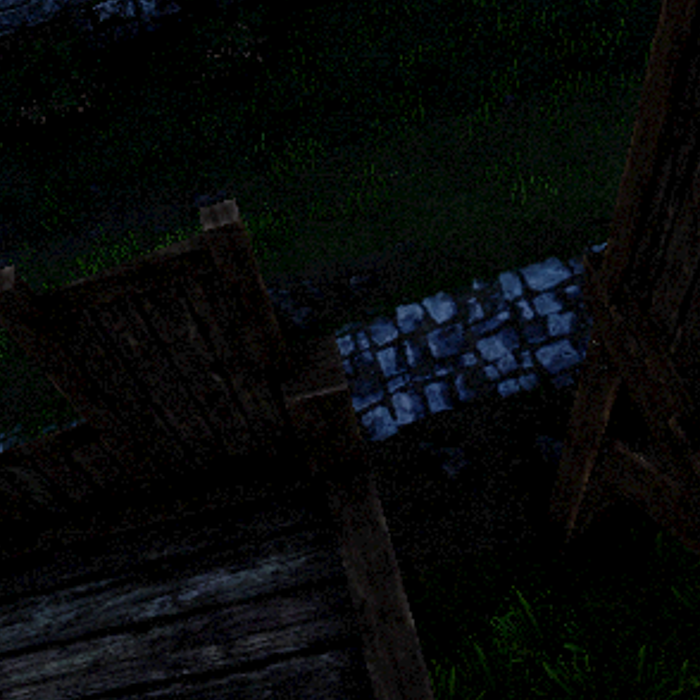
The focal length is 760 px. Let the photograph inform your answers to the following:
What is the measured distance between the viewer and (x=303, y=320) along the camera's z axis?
895 cm

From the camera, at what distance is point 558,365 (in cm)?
783

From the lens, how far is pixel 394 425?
26.0ft

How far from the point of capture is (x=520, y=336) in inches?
320
